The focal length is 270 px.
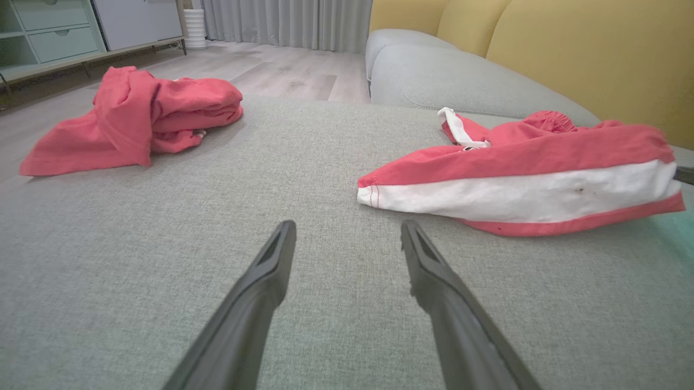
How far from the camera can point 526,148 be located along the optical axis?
20.4cm

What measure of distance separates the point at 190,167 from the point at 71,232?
0.100 m

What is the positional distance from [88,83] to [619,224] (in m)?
2.492

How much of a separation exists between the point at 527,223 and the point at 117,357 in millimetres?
280

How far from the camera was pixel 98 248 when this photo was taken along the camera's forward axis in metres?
0.175

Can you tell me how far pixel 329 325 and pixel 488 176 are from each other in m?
0.157

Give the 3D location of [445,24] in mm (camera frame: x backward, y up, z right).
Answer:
(-2215, 1557, 834)

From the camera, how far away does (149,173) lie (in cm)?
23.8

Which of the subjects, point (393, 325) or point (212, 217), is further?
point (212, 217)

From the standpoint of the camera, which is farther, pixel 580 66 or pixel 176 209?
pixel 580 66

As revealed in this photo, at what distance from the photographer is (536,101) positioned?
667 millimetres

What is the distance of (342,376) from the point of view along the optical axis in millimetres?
137

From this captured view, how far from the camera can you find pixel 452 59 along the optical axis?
1038 millimetres

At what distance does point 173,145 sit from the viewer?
0.257 m

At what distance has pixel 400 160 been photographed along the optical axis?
20.8 centimetres

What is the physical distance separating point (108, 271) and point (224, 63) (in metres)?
2.701

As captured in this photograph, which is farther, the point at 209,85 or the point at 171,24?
the point at 171,24

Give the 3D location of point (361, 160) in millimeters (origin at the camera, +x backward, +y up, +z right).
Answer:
(-271, 48, 15)

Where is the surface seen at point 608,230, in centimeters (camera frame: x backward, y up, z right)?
(-21.6, -2.0, 22.2)

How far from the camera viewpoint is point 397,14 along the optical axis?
7.871 ft

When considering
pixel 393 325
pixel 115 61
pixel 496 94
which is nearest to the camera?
pixel 393 325

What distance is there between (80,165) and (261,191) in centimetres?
18.4

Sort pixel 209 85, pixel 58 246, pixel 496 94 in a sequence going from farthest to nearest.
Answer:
pixel 496 94
pixel 209 85
pixel 58 246
